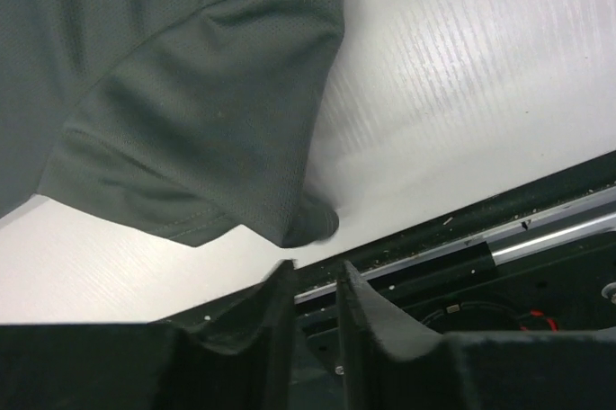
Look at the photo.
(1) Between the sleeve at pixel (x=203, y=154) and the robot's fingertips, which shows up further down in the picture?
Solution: The robot's fingertips.
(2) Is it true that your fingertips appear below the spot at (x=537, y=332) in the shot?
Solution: No.
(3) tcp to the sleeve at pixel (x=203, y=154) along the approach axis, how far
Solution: 45mm.
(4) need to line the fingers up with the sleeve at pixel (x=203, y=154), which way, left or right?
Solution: Left.
